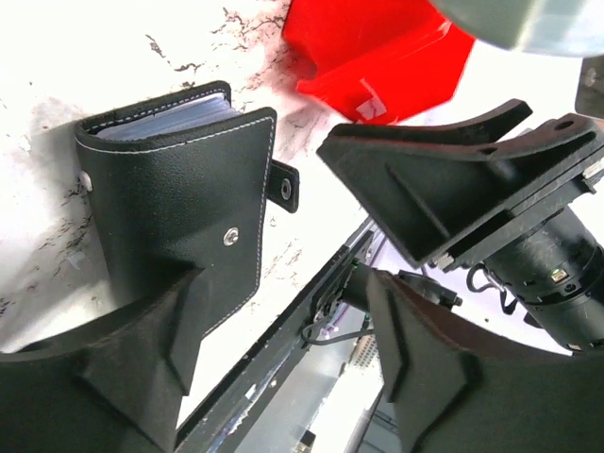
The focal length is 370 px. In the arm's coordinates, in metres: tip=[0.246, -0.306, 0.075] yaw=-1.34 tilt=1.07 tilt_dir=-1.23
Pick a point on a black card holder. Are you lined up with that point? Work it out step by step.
Black card holder: at (179, 197)
Going straight down, the gripper lands at: (221, 248)
Offset right in the picture ≈ -0.013 m
Offset up in the picture ≈ 0.037 m
Picture right, in the arm's axes = (cos(yaw), sin(yaw)) = (cos(-1.34), sin(-1.34)) = (0.229, -0.973)
Picture up, in the arm's axes = (-sin(yaw), cos(yaw)) = (0.973, 0.229)
Move = offset right × picture right + offset up × picture up = -0.013 × (0.229, -0.973) + 0.037 × (0.973, 0.229) = (0.033, 0.021) m
New position = tip + move = (0.246, -0.306) + (0.033, 0.021) = (0.279, -0.285) m
Distance to move = √(0.033² + 0.021²) = 0.039 m
Lined up (within 0.02 m)? 0.039 ≥ 0.02, so no
